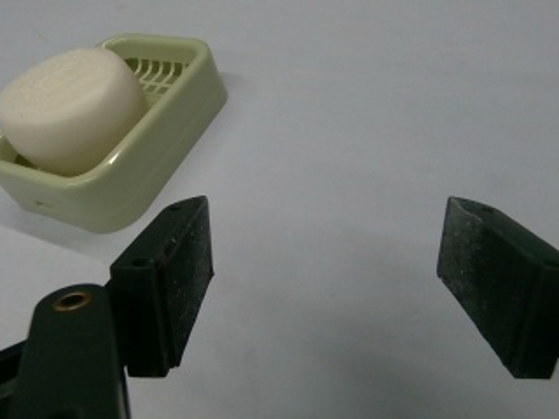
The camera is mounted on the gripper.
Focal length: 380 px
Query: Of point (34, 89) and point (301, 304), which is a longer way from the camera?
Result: point (34, 89)
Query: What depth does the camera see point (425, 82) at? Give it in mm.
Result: 220 mm
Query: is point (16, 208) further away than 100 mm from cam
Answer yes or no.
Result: yes
